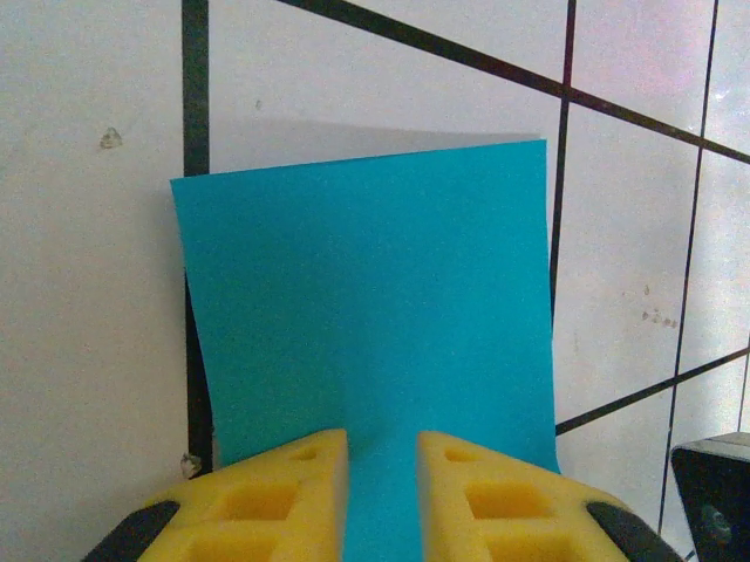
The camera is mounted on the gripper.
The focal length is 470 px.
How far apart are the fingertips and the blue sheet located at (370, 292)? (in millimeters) roughly 33 millimeters
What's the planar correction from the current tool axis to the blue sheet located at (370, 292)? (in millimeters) 2 millimeters left and 30 millimeters up
